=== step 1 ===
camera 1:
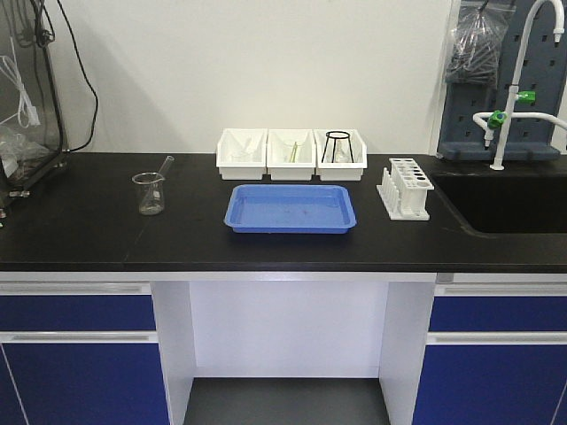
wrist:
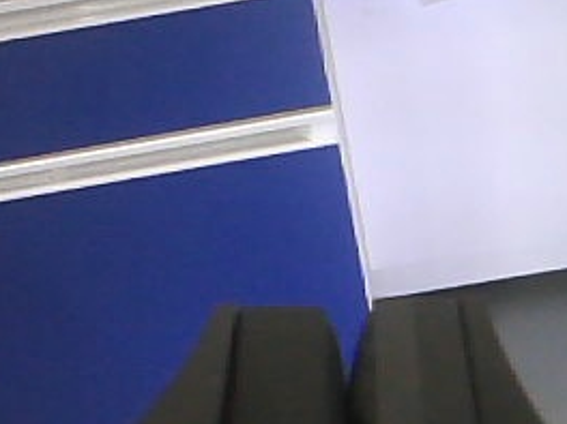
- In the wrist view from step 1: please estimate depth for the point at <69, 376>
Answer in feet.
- 3.3 ft
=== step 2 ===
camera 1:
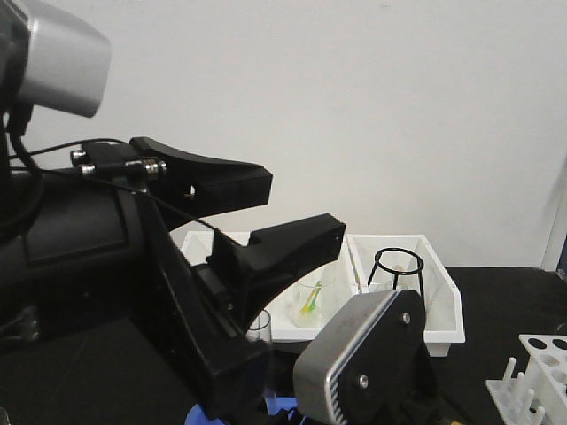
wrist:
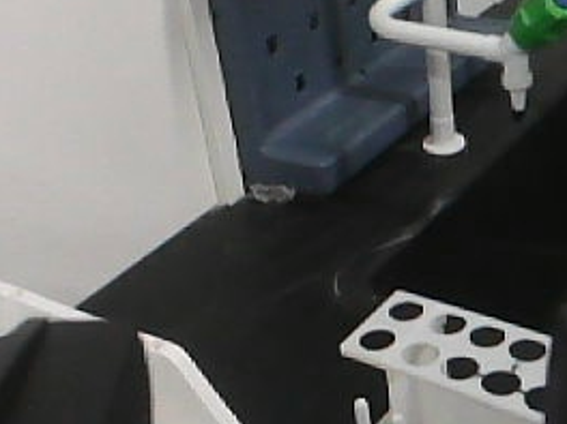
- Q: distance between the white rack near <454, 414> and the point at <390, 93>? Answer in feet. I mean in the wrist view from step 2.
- 1.7 ft
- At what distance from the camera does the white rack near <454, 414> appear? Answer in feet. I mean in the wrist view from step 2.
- 2.1 ft
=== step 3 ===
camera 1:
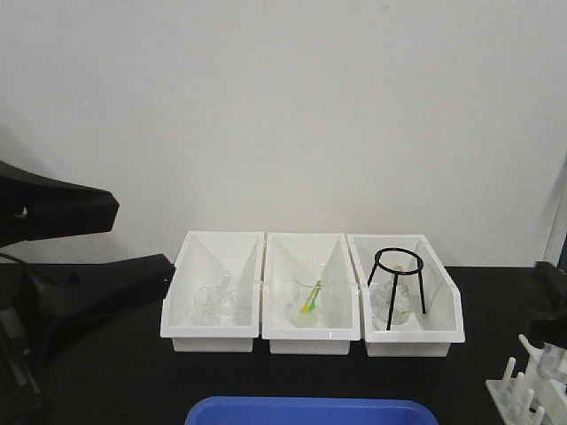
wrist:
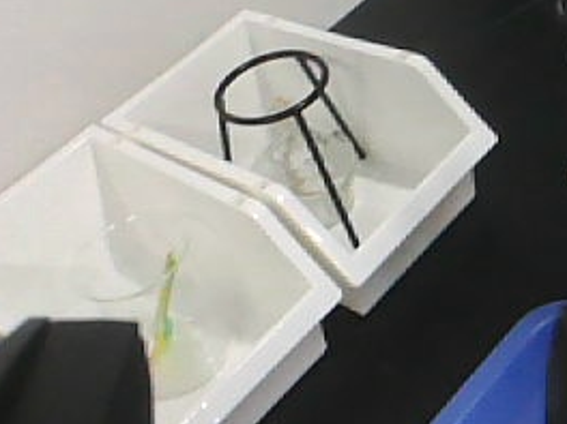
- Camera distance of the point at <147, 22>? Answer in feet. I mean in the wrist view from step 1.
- 2.7 ft
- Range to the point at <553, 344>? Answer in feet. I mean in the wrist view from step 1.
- 4.3 ft
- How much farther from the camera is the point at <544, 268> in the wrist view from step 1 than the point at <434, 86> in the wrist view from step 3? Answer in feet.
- 2.3 ft
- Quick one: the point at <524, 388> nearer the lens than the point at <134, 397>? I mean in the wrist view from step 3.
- no
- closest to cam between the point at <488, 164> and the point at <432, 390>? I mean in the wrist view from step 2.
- the point at <432, 390>
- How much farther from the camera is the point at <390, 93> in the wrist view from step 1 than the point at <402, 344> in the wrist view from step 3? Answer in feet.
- 1.9 ft
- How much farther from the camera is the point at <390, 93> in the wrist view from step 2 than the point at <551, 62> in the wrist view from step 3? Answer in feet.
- 0.9 ft
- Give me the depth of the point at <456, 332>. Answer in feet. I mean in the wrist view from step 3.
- 2.2 ft
